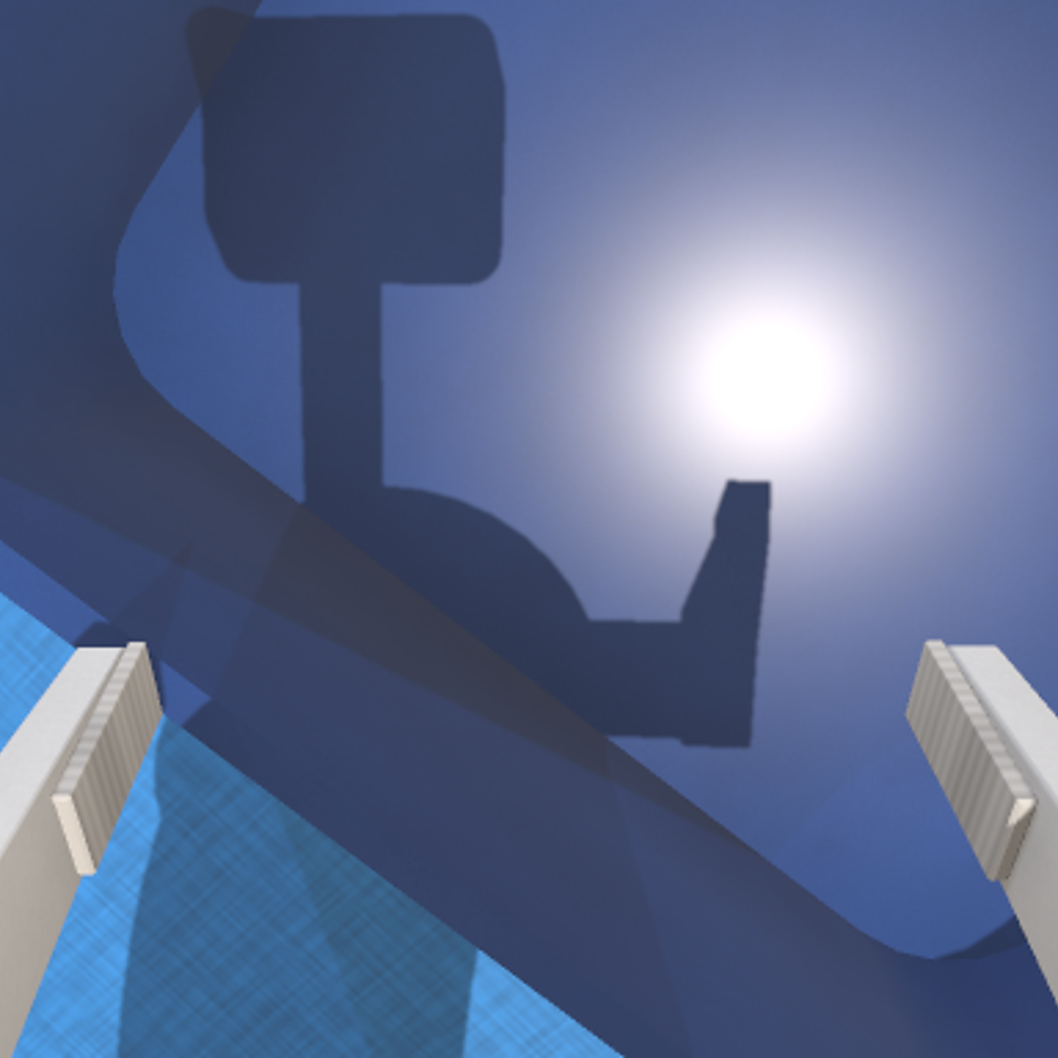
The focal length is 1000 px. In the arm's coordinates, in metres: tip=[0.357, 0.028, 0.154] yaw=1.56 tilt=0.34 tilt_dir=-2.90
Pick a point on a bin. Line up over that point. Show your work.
Bin: at (546, 439)
Going straight down, the gripper lands at: (554, 529)
Offset right in the picture ~ -0.001 m
Offset up in the picture ~ 0.020 m
Picture right, in the arm's axes = (cos(yaw), sin(yaw)) = (cos(1.56), sin(1.56)) = (0.011, 1.000)
Picture up, in the arm's axes = (-sin(yaw), cos(yaw)) = (-1.000, 0.011)
Move = offset right * picture right + offset up * picture up = -0.001 * (0.011, 1.000) + 0.020 * (-1.000, 0.011) = (-0.020, -0.001) m
Target = tip + move = (0.357, 0.028) + (-0.020, -0.001) = (0.337, 0.027) m
Length of the move = sqrt((-0.020)**2 + (-0.001)**2) = 0.02002 m
Lined up to begin with (within 0.02 m)? 0.02002 >= 0.02, so no
